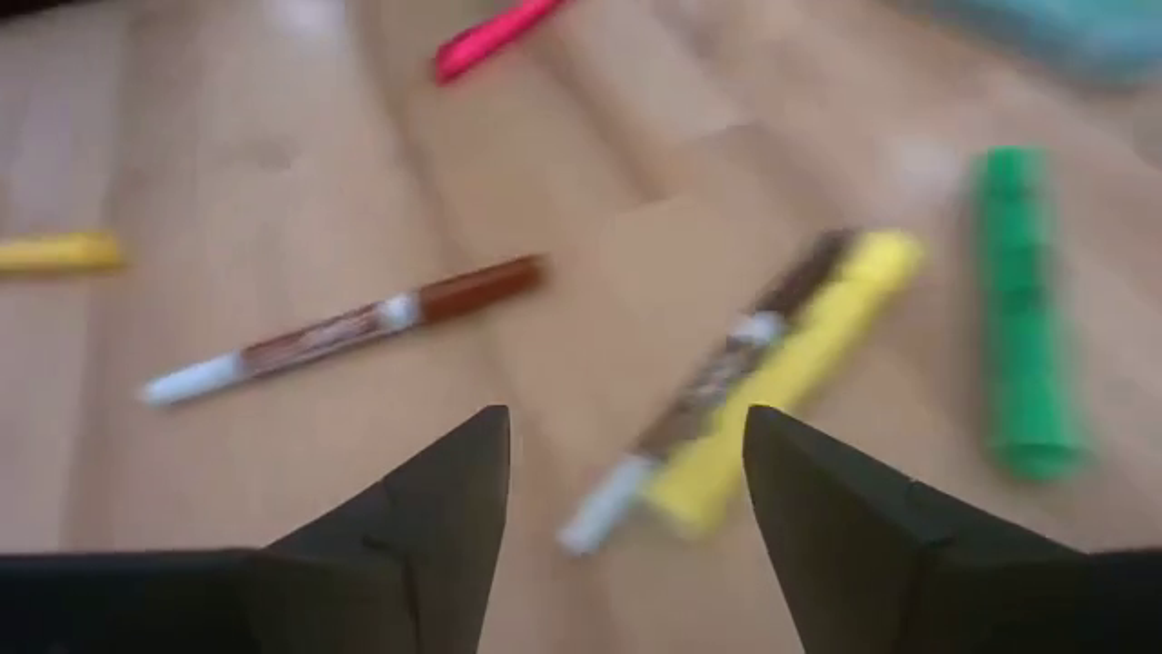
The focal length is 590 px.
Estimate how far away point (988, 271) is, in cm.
18.6
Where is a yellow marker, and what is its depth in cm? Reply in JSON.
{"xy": [82, 251], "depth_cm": 22.5}
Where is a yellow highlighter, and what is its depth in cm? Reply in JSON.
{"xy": [692, 489], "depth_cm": 15.0}
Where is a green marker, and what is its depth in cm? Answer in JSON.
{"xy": [1039, 447], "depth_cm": 14.8}
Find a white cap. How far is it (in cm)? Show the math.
Position in the image: (215, 373)
Endpoints: (141, 398), (240, 366)
Span in the image = sqrt((240 - 141)^2 + (398 - 366)^2) = 104 px
Actual span ≈ 3.5 cm
Depth = focal length * actual span / span in the image = 590 * 3.5 / 104 = 19.9 cm
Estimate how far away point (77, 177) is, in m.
0.267
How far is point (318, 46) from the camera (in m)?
0.314
